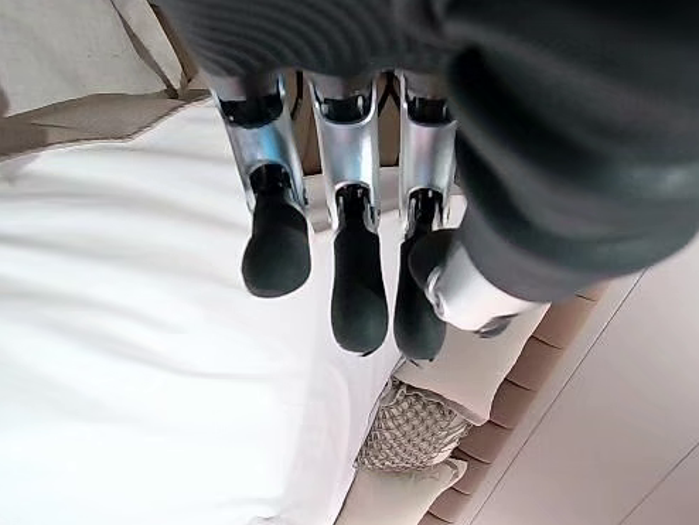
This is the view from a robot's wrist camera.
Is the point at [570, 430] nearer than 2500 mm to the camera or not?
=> yes
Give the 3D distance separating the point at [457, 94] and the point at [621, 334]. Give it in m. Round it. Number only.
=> 1.28
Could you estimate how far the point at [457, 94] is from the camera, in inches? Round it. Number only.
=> 3
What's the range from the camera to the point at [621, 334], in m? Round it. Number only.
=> 1.14
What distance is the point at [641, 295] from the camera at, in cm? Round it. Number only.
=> 112
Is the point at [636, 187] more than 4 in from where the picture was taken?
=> no
